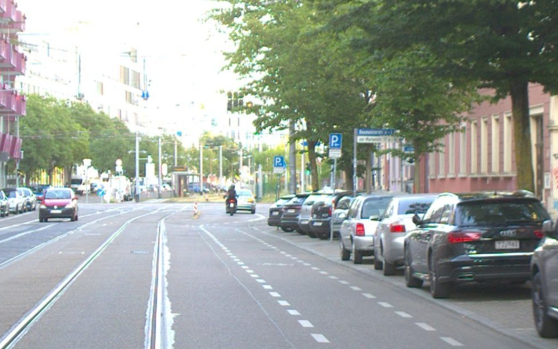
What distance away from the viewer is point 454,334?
21.0 metres

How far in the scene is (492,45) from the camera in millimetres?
30399

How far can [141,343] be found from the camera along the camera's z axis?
1851 cm

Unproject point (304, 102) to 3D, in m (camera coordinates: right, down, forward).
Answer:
(0.84, -2.32, 63.19)

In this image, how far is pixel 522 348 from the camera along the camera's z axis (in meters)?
19.6

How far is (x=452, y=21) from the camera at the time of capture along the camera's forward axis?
106ft

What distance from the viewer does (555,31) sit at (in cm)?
3154

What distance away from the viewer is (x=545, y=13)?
1250 inches

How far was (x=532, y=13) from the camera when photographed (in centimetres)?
3161

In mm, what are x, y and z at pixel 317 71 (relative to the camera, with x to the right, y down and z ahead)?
(1075, -2857, 54464)

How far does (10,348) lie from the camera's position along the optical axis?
58.8ft
